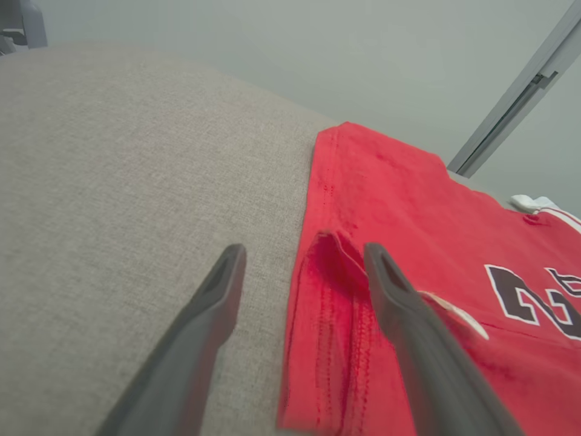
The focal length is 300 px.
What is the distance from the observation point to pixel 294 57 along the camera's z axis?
1.947 ft

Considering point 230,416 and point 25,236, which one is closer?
point 230,416

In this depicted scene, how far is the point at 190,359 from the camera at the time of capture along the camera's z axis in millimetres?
65

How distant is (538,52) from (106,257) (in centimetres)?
72.1

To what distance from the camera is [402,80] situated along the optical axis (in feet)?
1.894

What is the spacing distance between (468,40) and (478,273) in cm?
51.4

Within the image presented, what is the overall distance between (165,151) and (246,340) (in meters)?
0.137

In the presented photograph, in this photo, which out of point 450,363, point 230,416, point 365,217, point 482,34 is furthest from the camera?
point 482,34

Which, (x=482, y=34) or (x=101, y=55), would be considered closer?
(x=101, y=55)

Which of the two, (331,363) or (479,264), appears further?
(479,264)

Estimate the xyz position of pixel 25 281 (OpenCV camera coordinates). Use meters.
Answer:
(-0.105, 0.025, 0.120)

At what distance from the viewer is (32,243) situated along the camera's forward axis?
0.435ft

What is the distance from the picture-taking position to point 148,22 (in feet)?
1.998

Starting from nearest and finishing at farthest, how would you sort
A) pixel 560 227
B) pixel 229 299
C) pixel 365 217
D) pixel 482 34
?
pixel 229 299
pixel 365 217
pixel 560 227
pixel 482 34

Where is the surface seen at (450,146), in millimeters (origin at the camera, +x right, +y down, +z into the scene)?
(355, -159, 637)

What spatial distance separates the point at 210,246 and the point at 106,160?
86mm

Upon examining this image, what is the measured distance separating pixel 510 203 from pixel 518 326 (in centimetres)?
22.4

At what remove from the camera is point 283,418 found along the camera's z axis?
0.351ft

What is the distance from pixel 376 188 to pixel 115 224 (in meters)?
0.170

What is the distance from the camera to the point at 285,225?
0.180 meters

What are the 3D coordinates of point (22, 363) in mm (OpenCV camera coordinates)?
(-92, 50, 101)

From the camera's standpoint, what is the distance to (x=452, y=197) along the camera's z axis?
0.262 meters

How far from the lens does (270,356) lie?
123 mm
